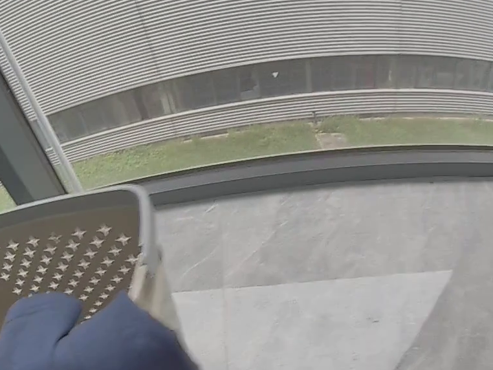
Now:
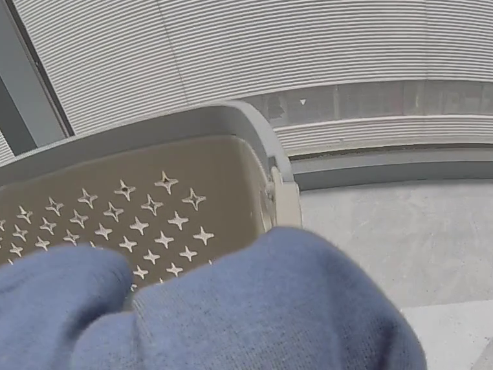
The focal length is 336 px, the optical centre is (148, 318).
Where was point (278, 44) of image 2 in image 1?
[215, 69]
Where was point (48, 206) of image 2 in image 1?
[29, 241]
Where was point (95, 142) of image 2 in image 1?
[56, 205]
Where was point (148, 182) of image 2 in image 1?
[93, 228]
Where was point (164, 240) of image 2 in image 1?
[108, 262]
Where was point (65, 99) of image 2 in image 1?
[34, 118]
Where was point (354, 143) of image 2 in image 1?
[284, 148]
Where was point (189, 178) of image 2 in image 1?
[119, 227]
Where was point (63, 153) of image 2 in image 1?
[35, 210]
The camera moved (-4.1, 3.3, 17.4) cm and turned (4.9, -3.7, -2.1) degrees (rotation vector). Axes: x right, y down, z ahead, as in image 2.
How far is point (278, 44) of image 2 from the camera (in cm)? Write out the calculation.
In image 1: (215, 69)
Lens distortion: too large to triangulate
Depth ≈ 54.1 cm
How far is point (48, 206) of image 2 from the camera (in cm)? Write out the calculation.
In image 1: (29, 241)
Lens distortion: too large to triangulate
Depth ≈ 32.1 cm
